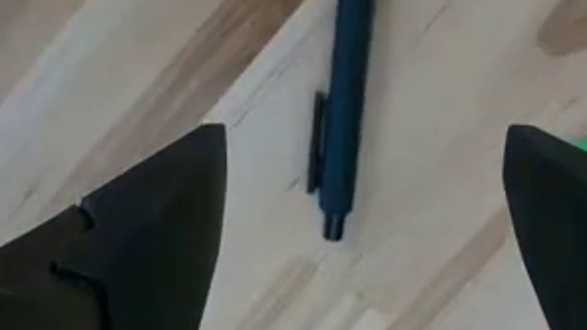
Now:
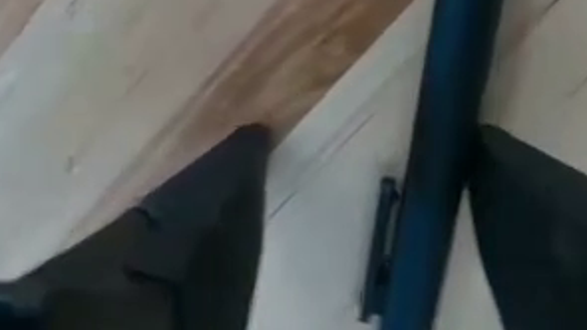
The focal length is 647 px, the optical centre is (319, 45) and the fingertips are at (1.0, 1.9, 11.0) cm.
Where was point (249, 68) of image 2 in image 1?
[224, 23]
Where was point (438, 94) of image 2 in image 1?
[343, 44]
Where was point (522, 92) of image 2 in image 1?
[390, 36]
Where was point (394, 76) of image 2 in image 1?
[313, 27]
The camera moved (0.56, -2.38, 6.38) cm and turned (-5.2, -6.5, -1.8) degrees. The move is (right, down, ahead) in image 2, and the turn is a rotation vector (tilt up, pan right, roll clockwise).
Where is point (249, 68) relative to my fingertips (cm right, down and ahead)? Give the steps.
Same point in image 1: (224, 23)
Lens distortion: small
With the camera's turn undone = (224, 23) rotated by (5.2, 6.5, 1.8) degrees = (299, -37)
Parallax in y = -37 - 68 = -105 px
Pixels from centre = -37 - 45 = -82 px
Depth = (focal length * move down - pixels from centre * move ahead) / parallax = (647 * (-2.38) - (-82) * 6.38) / (-105) = (-1539.86 - (-523.16)) / (-105) = -1016.7 / (-105) = 9.7 cm
Right of the camera = (x - centre x) * depth / focal length = (249 - 319) * 9.7 / 647 = -1.0 cm
Down from the camera = (y - centre y) * depth / focal length = (68 - 45) * 9.7 / 647 = 0.3 cm
From the fingertips = (right, down, depth) - fingertips = (-1.0, 0.3, 9.7) - (1.0, 1.9, 11.0) = (-2.0, -1.6, -1.3) cm
Would closing now pinch that exact spot? no
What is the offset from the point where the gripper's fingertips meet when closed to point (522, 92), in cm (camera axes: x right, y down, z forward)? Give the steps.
Same point in image 1: (390, 36)
Lens distortion: small
With the camera's turn undone = (390, 36) rotated by (5.2, 6.5, 1.8) degrees = (467, -20)
Parallax in y = -20 - 92 = -112 px
Pixels from centre = -20 - 45 = -65 px
Depth = (focal length * move down - pixels from centre * move ahead) / parallax = (647 * (-2.38) - (-65) * 6.38) / (-112) = (-1539.86 - (-414.7)) / (-112) = -1125.16 / (-112) = 10.0 cm
Right of the camera = (x - centre x) * depth / focal length = (522 - 319) * 10.0 / 647 = 3.1 cm
Down from the camera = (y - centre y) * depth / focal length = (92 - 45) * 10.0 / 647 = 0.7 cm
From the fingertips = (right, down, depth) - fingertips = (3.1, 0.7, 10.0) - (1.0, 1.9, 11.0) = (2.1, -1.2, -1.0) cm
Would closing now pinch that exact spot? maybe
